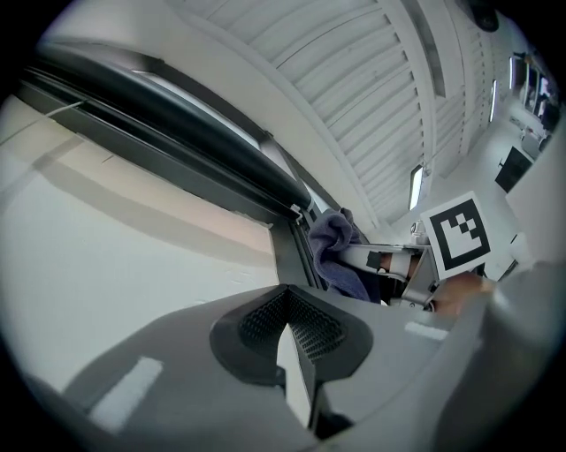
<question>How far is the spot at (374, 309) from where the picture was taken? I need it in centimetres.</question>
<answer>about 6.1 cm</answer>
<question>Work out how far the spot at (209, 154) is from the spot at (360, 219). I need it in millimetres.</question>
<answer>about 2507 mm</answer>
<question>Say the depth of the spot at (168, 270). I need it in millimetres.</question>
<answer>about 106 mm</answer>
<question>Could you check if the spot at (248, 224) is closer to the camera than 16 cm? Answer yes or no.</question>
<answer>no</answer>
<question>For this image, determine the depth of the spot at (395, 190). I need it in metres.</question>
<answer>about 2.077 m</answer>
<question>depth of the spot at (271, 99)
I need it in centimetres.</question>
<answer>about 72.3 cm</answer>
